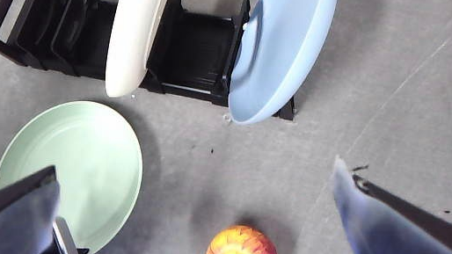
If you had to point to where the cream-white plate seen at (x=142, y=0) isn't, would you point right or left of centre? right
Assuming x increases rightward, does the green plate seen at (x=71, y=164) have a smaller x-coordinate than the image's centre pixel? yes
